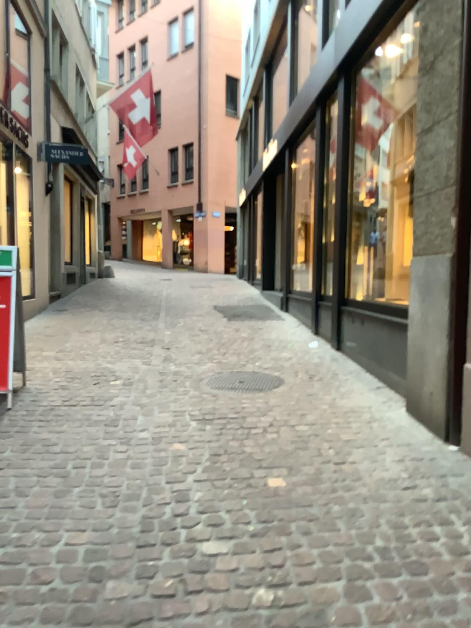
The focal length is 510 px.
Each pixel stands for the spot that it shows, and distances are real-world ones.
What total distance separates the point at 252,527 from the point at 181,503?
40 cm

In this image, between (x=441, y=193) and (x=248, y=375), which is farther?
(x=248, y=375)

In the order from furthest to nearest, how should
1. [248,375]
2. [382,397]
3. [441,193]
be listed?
[248,375] > [382,397] > [441,193]

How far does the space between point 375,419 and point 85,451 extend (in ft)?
6.30

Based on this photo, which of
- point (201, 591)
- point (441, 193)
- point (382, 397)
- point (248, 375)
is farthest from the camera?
point (248, 375)

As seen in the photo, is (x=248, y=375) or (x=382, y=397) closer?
(x=382, y=397)

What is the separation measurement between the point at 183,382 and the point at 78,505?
6.82 feet

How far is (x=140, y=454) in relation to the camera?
3.00 m

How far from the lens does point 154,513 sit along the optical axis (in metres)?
2.38

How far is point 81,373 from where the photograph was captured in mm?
4656

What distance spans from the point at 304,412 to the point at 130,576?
201 centimetres

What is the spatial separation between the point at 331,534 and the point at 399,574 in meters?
0.34

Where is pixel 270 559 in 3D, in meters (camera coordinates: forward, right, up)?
(2.03, 0.14, -0.99)

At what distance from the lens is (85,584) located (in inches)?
75.1

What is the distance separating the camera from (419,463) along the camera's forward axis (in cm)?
285

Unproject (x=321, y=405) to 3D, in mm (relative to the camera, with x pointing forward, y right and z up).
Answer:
(3871, 653, -734)

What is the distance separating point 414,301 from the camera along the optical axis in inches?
137

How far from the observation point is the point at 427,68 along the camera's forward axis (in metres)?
3.19

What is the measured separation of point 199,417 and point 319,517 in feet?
4.83

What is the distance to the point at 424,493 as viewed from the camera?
8.23ft

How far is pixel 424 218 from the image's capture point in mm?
3379

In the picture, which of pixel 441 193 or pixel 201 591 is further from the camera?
pixel 441 193

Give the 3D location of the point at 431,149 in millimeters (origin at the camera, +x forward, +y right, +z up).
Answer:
(3266, 1251, 999)
